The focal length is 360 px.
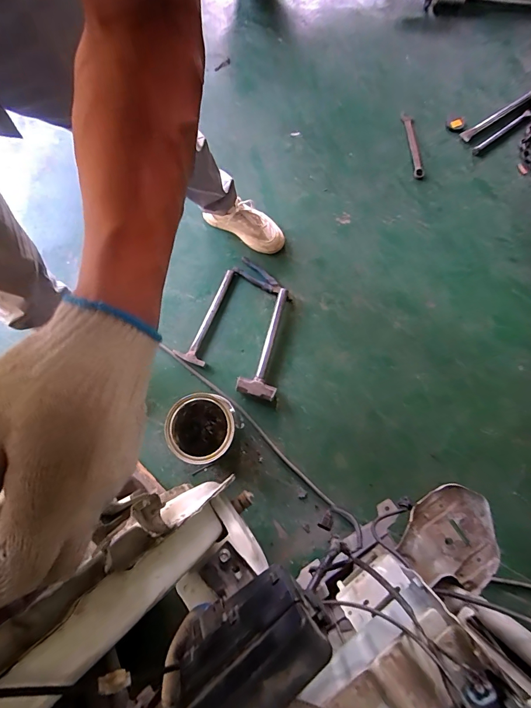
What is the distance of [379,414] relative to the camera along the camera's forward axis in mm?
976

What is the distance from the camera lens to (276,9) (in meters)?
1.290

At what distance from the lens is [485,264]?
108.9 centimetres

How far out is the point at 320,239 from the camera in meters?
1.107

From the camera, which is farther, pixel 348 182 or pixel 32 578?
pixel 348 182

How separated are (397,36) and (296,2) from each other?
1.287 ft

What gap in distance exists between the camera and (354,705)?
1.153 feet

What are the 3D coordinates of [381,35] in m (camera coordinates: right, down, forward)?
(0.402, -1.099, 1.230)

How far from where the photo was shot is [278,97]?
119.3 centimetres

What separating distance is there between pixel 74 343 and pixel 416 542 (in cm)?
70.0

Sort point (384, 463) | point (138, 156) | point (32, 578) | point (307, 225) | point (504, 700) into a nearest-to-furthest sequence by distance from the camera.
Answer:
point (32, 578)
point (138, 156)
point (504, 700)
point (384, 463)
point (307, 225)

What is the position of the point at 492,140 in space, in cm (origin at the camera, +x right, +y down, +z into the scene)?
(72.7, -68.4, 114.2)

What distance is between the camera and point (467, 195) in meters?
1.103

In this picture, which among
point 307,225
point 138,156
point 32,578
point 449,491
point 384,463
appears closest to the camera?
point 32,578

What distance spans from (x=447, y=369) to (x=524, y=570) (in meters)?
0.522

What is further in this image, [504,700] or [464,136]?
[464,136]

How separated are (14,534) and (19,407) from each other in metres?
0.056

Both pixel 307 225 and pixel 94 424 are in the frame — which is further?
pixel 307 225

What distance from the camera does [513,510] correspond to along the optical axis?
0.926 m

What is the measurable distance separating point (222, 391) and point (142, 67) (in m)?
0.840

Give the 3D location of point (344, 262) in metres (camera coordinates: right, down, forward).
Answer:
(0.239, -0.276, 1.077)

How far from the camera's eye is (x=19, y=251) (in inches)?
23.16

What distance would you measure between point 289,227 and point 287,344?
38.1cm
